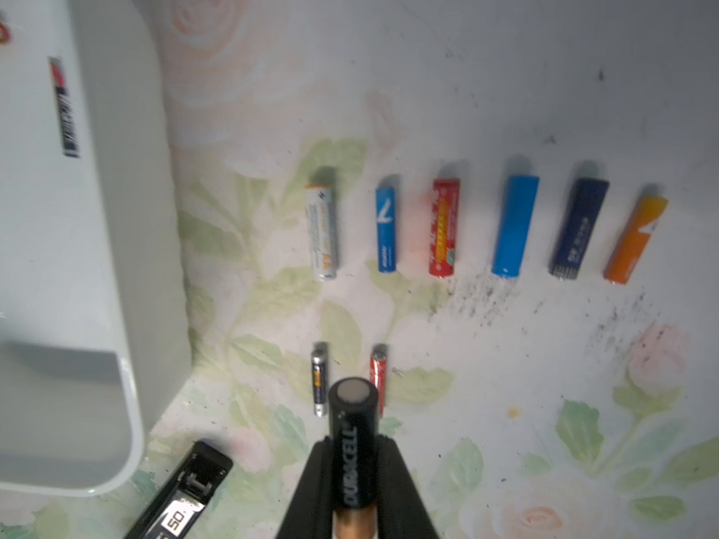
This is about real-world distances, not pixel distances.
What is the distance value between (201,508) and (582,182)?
0.31 m

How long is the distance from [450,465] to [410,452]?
3.0cm

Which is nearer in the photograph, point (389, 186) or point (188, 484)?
point (389, 186)

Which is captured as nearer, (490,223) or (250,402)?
(490,223)

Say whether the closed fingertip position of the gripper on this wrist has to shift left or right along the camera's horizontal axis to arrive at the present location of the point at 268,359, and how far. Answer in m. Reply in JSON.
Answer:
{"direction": "left", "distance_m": 0.057}

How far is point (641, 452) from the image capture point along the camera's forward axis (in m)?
0.21

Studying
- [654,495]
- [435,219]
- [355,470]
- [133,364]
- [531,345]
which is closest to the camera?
[355,470]

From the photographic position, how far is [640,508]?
22.2 centimetres

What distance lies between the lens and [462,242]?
0.574 feet

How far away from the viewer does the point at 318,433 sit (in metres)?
0.21

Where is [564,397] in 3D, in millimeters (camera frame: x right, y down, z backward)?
(131, 77, -200)

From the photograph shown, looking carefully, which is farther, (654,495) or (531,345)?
(654,495)

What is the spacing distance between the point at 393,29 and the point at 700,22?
0.14m

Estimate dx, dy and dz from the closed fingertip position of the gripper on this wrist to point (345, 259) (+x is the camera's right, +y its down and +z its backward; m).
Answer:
(-0.004, -0.058, -0.085)

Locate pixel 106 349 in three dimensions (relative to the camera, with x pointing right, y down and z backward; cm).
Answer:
(-17.3, 5.1, -19.7)

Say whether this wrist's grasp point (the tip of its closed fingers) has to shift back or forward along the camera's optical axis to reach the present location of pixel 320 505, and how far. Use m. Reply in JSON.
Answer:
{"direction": "back", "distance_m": 0.028}

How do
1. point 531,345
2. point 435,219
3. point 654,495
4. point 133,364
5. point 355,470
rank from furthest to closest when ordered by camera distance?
point 654,495, point 531,345, point 435,219, point 133,364, point 355,470

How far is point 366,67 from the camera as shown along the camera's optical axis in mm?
154

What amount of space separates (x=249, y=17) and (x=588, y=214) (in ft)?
0.63

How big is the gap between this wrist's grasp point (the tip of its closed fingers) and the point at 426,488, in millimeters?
172

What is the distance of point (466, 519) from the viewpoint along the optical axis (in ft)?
0.76

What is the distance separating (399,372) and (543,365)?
8.9cm

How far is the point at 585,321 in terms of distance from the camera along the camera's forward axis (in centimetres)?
18.5

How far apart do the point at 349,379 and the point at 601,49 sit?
7.23 inches

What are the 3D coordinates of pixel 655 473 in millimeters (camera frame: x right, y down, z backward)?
(202, 130, -213)

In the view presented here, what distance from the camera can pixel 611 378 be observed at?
0.640 ft

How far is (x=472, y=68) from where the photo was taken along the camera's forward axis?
15.4cm
